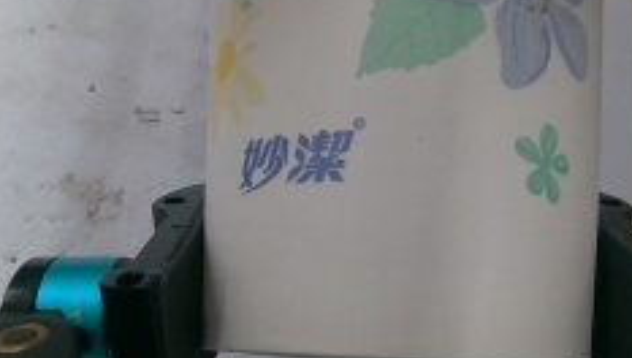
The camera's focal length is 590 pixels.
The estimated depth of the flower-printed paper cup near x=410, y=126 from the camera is 2.3 in.
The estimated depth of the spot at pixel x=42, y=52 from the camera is 7.8 in.
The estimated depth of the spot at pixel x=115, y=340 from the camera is 2.5 in.
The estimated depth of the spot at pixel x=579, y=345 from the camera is 2.6 in.
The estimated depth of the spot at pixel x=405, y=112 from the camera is 2.3 in.
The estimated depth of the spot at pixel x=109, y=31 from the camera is 7.9 in.
